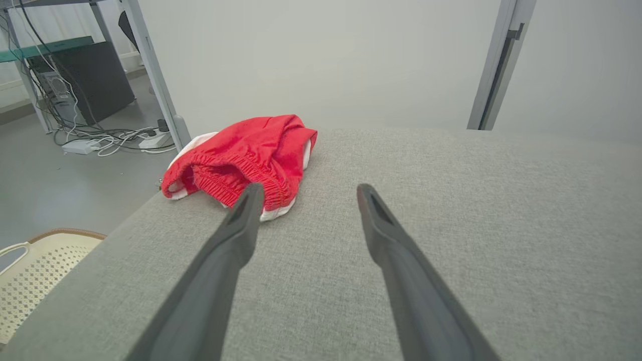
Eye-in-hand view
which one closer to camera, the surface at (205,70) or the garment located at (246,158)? Closer: the garment located at (246,158)
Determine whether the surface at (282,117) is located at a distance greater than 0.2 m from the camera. Yes.
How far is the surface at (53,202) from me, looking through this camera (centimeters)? It's 98.7 cm away.
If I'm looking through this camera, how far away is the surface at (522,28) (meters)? I'd estimate 0.523 m.
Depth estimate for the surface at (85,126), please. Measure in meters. Approximately 1.492 m.
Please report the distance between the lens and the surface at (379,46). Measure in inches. The camera is 24.4 in from the surface at (379,46).
